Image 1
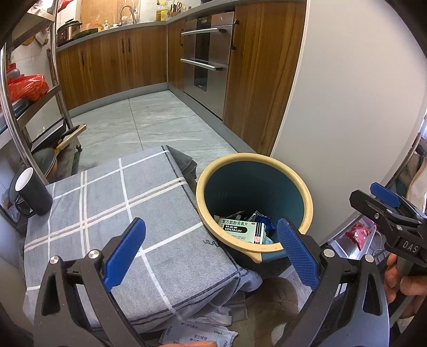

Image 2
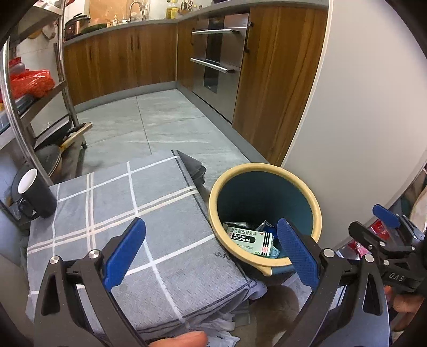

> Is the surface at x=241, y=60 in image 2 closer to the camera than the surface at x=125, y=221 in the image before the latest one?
No
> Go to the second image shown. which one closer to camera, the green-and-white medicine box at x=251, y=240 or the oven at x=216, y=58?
The green-and-white medicine box
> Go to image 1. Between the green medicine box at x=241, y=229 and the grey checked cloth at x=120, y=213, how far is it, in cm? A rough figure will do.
30 cm
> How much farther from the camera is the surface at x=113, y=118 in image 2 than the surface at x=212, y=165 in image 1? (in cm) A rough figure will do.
70 cm
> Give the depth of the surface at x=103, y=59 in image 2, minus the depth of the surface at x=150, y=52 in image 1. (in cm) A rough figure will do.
-22 cm
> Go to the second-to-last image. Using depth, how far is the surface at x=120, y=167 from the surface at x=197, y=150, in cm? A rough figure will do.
49 cm
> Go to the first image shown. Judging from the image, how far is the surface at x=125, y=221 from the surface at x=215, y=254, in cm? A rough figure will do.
19 cm
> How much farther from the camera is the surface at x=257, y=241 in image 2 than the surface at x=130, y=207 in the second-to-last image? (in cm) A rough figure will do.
7 cm
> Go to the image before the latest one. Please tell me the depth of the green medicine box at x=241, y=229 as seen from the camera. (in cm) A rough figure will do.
41 cm
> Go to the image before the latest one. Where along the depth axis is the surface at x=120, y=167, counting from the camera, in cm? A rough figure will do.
41 cm
